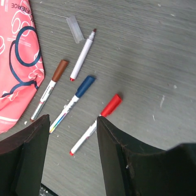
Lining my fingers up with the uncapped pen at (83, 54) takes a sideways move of 1.5 cm right.
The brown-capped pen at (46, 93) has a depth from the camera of 29.1 cm.
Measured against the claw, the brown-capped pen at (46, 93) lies left.
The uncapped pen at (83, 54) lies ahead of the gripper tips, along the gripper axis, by 13.3 cm.
